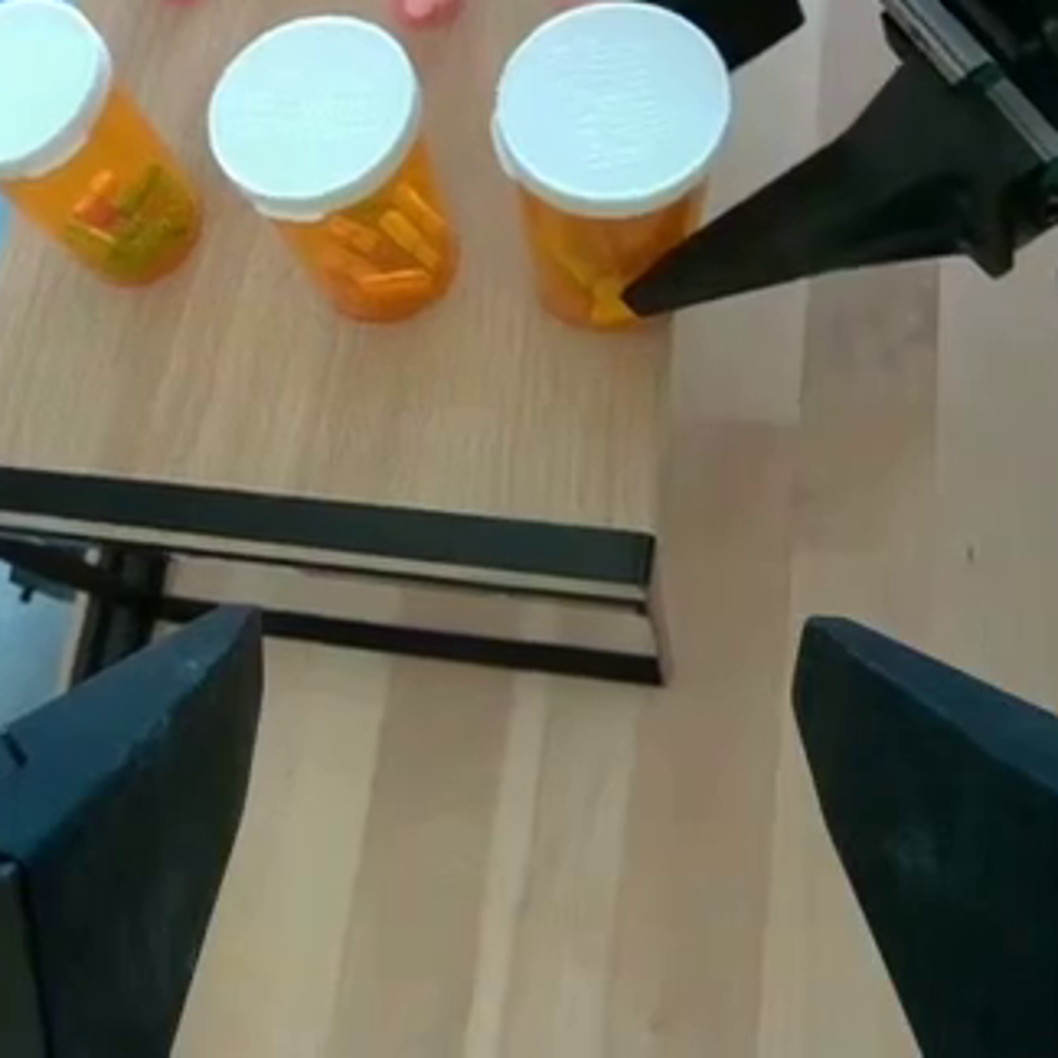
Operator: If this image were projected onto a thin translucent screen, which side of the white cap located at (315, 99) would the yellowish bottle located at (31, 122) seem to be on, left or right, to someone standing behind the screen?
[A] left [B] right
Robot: [B]
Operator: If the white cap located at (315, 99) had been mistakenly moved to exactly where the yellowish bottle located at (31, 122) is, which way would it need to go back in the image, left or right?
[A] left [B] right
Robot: [B]
